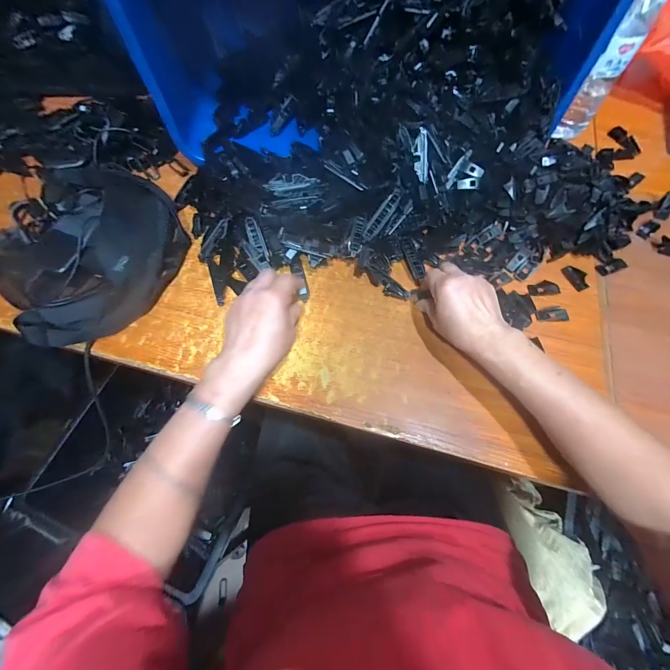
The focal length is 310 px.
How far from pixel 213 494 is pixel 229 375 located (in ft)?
1.649

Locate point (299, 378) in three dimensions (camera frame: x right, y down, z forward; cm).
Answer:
(-4.6, 5.7, 40.7)

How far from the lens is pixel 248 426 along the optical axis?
0.718m

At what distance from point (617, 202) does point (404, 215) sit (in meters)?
0.345

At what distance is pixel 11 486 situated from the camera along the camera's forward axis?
0.588m

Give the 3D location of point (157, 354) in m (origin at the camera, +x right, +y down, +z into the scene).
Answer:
(-0.238, 0.027, 0.419)

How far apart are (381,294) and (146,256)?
34.7cm

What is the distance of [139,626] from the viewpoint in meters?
0.226

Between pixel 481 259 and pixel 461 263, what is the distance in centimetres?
3.1

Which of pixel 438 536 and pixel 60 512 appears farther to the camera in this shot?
pixel 60 512

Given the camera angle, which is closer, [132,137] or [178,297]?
[178,297]

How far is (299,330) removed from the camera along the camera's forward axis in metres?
0.435

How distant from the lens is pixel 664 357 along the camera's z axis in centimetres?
40.8

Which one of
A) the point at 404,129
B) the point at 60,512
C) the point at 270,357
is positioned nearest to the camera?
the point at 270,357

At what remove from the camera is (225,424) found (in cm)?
29.9

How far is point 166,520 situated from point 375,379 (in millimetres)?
260

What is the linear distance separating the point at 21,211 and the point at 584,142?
36.99 inches

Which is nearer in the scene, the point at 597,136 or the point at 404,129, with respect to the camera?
the point at 404,129

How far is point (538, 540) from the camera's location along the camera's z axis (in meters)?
0.522

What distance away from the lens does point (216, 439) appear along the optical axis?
29.8 centimetres

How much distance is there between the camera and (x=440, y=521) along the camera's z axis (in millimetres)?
425

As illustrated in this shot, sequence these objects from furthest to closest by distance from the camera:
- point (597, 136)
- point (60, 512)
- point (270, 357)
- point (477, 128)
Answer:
point (60, 512) > point (597, 136) > point (477, 128) > point (270, 357)

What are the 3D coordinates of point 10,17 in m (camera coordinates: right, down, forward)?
(-0.662, -0.650, 0.639)
